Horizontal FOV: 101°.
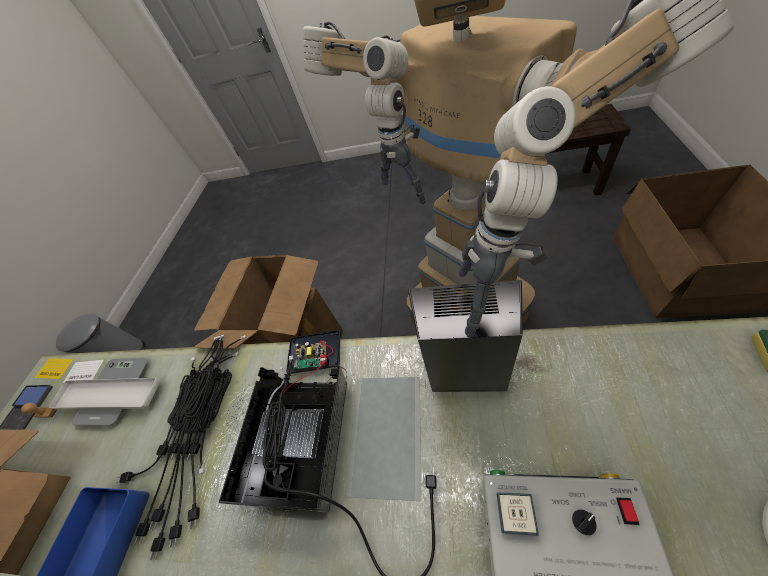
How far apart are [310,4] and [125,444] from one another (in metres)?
2.69

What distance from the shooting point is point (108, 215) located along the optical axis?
2.35 meters

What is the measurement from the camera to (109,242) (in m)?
2.34

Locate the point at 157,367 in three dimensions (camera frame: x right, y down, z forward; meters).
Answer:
(-0.767, 0.269, 1.078)

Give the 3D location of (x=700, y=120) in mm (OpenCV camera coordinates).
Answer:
(2066, -1094, 2077)

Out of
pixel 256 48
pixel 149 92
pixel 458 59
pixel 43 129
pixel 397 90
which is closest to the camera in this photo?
pixel 397 90

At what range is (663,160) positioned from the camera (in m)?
2.16

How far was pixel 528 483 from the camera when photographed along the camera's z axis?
0.60m

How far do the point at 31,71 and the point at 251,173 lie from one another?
5.080 ft

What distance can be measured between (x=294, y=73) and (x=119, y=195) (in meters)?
1.65

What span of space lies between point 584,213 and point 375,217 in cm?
141.3

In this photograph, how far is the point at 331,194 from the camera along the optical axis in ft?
9.04

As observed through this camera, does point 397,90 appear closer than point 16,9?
Yes

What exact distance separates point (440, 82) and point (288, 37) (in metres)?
2.18

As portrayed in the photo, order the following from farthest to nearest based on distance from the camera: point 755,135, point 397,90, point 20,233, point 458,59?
point 20,233, point 755,135, point 458,59, point 397,90

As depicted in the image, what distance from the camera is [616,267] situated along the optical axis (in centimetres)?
176.6

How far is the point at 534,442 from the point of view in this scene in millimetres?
720

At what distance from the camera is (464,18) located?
0.71 m

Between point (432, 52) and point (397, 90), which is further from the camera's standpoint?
point (432, 52)

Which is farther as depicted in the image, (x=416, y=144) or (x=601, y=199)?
(x=601, y=199)

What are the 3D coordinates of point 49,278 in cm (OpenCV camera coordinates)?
(-206.9, -5.9, 196.8)

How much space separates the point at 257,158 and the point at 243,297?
233.0 cm

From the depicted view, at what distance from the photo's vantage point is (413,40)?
818 millimetres
